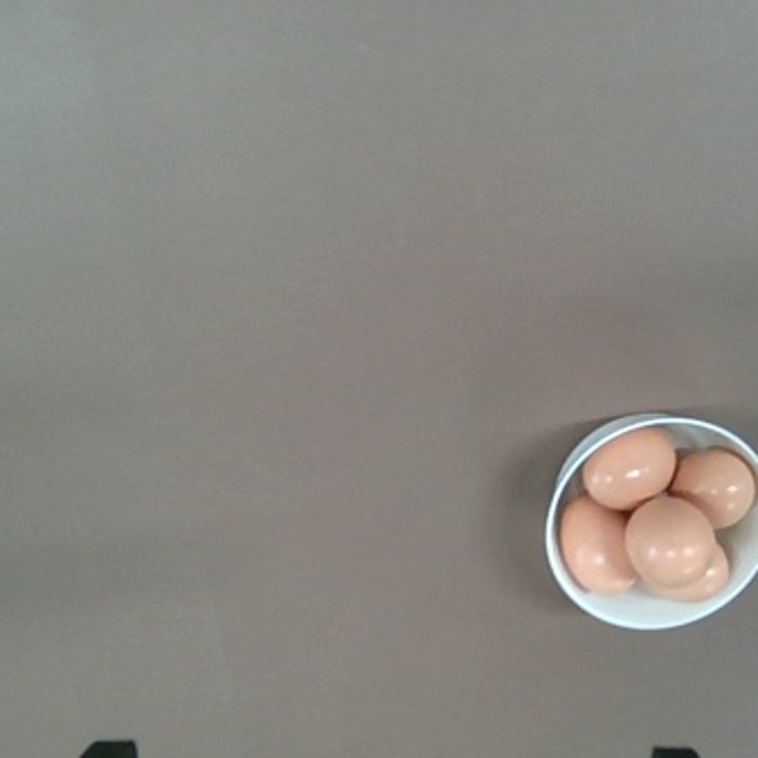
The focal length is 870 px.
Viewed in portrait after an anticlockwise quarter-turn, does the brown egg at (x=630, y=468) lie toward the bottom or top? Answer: top
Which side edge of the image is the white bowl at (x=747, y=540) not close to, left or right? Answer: left
